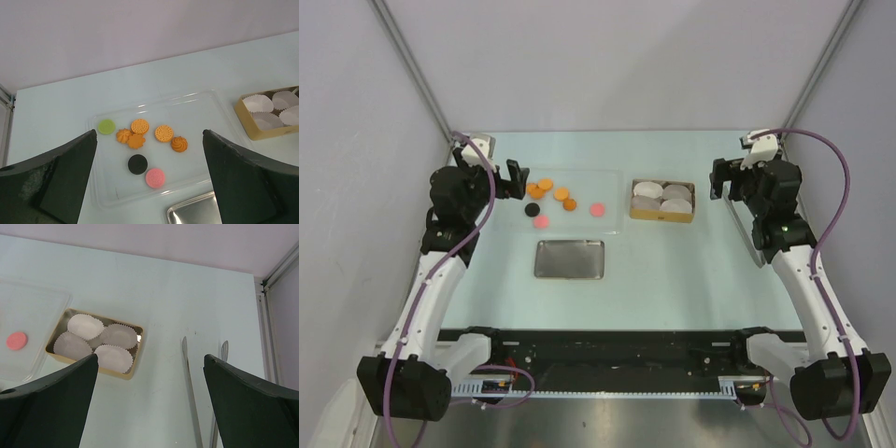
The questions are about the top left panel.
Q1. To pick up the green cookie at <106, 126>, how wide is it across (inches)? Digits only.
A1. 2

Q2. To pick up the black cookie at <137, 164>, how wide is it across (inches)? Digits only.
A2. 2

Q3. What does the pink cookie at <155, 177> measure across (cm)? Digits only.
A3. 4

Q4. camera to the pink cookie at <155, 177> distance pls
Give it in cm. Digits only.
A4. 41

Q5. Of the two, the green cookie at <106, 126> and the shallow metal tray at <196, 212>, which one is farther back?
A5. green cookie

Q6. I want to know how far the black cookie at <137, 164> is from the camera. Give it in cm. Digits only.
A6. 42

